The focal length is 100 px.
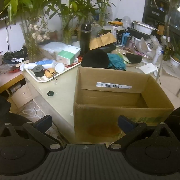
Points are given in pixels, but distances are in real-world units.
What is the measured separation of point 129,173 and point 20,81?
928mm

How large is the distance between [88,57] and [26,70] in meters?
0.37

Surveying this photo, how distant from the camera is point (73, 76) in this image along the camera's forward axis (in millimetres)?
542

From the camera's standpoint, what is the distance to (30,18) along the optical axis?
34.8cm

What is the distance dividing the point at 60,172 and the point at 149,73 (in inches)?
29.42

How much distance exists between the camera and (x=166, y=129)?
2.83 inches

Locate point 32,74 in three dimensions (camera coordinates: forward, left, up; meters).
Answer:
(0.520, 0.327, 0.093)

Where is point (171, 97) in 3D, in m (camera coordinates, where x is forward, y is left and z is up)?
(1.135, -1.169, -0.099)

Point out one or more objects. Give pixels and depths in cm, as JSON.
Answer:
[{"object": "empty cardboard box", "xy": [114, 99], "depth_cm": 39.1}, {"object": "black hat", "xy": [95, 58], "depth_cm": 49.7}]

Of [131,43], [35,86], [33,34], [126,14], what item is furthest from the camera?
[126,14]

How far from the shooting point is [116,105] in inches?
16.28

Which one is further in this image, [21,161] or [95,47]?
[95,47]

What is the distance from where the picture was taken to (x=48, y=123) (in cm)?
11.8

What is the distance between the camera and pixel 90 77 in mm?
329

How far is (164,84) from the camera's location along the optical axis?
1.22 metres

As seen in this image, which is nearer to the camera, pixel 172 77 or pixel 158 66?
pixel 158 66

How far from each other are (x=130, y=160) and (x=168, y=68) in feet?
5.25

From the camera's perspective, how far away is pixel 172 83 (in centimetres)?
111.2
